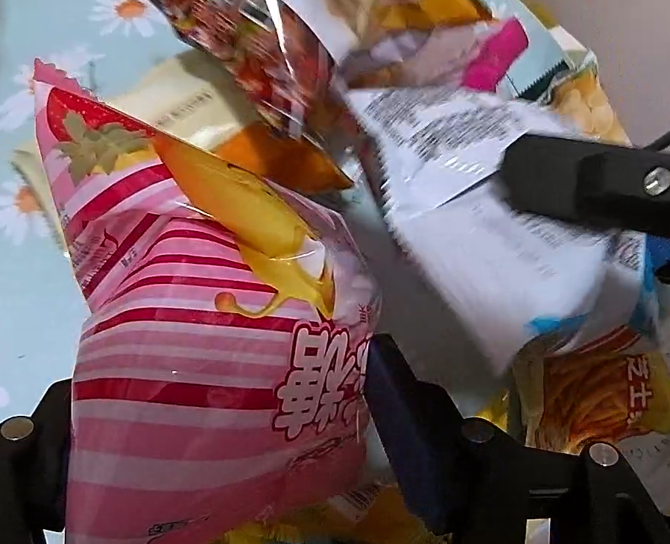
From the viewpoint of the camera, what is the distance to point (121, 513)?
6.3 cm

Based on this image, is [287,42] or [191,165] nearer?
[191,165]

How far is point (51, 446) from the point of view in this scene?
0.067 m

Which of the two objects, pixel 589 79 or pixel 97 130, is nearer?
pixel 97 130

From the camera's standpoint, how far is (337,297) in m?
0.097

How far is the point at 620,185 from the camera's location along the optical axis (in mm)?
82

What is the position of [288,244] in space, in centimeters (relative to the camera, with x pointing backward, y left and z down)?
(-9.2, 0.9, -0.5)

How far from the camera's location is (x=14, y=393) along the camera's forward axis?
151 millimetres

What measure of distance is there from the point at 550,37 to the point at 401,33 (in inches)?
9.85

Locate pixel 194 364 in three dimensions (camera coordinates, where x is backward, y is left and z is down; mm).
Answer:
(-72, 22, 15)

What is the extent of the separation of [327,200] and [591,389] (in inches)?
5.88

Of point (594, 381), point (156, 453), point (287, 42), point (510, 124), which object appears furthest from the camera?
point (594, 381)

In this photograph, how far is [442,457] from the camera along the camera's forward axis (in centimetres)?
7.6

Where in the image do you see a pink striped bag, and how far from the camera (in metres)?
(190,365), 0.072 metres

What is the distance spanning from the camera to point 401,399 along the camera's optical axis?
0.297ft

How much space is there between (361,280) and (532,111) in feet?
0.237

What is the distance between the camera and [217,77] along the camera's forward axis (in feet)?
0.557

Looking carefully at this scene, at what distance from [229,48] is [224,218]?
97mm
